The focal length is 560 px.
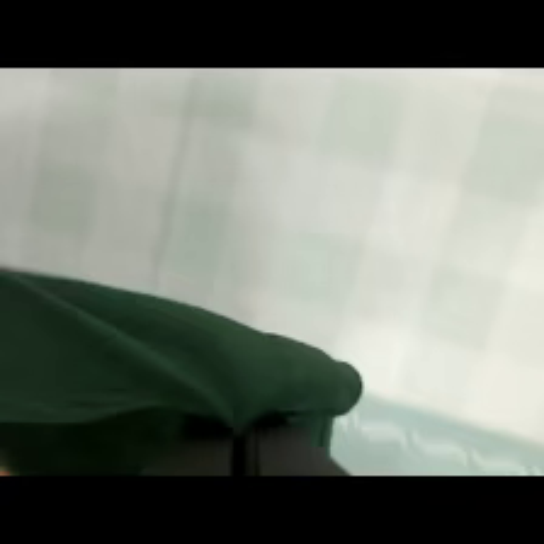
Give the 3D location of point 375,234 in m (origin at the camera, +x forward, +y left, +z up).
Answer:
(0.314, -0.078, 0.038)

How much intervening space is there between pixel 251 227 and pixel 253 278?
0.030 meters

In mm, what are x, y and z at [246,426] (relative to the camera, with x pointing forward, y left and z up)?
(171, -3, -38)

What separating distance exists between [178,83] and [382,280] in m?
0.160

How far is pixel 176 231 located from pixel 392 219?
0.409ft

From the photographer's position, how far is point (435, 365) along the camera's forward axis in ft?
1.064

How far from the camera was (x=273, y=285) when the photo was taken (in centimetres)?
32.9

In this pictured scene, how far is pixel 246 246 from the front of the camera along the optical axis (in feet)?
1.070

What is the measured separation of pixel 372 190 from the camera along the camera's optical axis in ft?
1.016

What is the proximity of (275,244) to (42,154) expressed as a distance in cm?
14.9

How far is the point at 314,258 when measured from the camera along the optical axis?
0.322 metres

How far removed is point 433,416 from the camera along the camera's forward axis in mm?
330

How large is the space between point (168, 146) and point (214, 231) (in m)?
0.055

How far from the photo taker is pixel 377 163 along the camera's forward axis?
1.006 feet

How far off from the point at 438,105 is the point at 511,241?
0.084 meters

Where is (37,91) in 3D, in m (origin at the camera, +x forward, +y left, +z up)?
(0.324, 0.115, 0.123)

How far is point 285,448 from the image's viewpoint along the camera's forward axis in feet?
0.482

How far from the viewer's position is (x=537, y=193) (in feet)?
0.980
